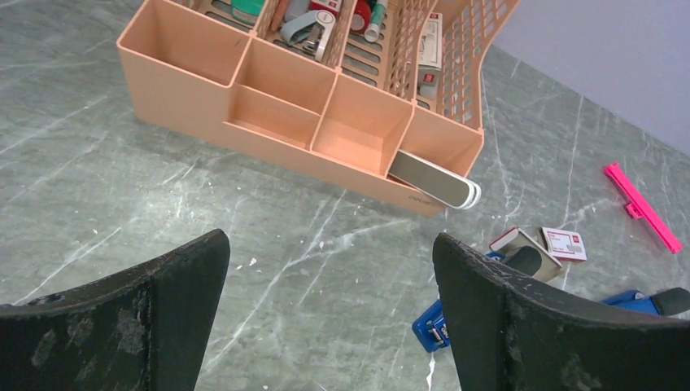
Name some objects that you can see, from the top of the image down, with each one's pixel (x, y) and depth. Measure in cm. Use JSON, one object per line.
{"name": "red tape roll", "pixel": [361, 18], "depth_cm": 44.9}
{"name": "green tube", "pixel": [372, 33], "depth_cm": 46.6}
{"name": "peach plastic organizer", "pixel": [191, 68], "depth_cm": 32.9}
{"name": "pink plastic strip", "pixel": [638, 208], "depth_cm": 54.7}
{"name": "small matchbox", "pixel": [563, 245], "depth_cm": 45.4}
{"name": "blue stapler", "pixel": [674, 300], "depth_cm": 41.8}
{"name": "blue stapler", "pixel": [430, 328], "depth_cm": 33.3}

